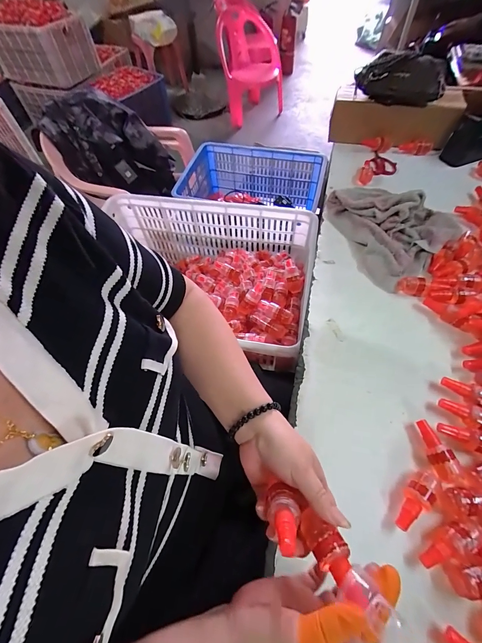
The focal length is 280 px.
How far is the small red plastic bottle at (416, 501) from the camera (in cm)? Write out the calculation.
Edge pixels: (423, 472), (407, 531)
True span ≈ 7.5 cm
Apparent span = √((423 - 407)² + (531 - 472)²) = 61 px
Depth = focal length · true span / apparent span = 280 · 7.5 / 61 = 34.4 cm
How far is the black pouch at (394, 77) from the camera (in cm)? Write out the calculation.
Edge pixels: (354, 76), (445, 79)
True span ≈ 21.7 cm
Apparent span = √((445 - 354)² + (79 - 76)²) = 91 px
Depth = focal length · true span / apparent span = 280 · 21.7 / 91 = 66.8 cm
